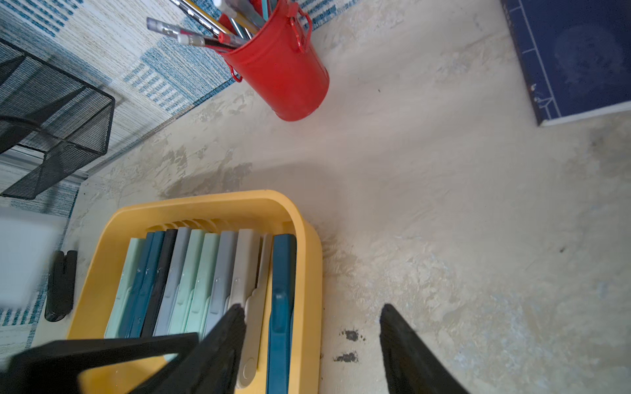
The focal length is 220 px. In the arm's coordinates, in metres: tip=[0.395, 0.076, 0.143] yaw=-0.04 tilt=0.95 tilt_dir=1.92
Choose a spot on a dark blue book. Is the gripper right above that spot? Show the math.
Dark blue book: at (570, 36)
Spot straight below the gripper: (379, 308)
Offset right in the picture ≈ 0.180 m
Offset up in the picture ≈ 0.196 m
Picture right, in the arm's axes = (cos(yaw), sin(yaw)) = (cos(-0.04), sin(-0.04)) = (0.999, -0.040)
Picture up, in the arm's axes = (-sin(yaw), cos(yaw)) = (0.040, 0.999)
Move = offset right * picture right + offset up * picture up = 0.180 * (0.999, -0.040) + 0.196 * (0.040, 0.999) = (0.188, 0.189) m
Target = tip + move = (0.395, 0.076) + (0.188, 0.189) = (0.583, 0.265) m
Length of the move = sqrt(0.188^2 + 0.189^2) = 0.267 m
Lined up (within 0.02 m)? 0.267 >= 0.02, so no
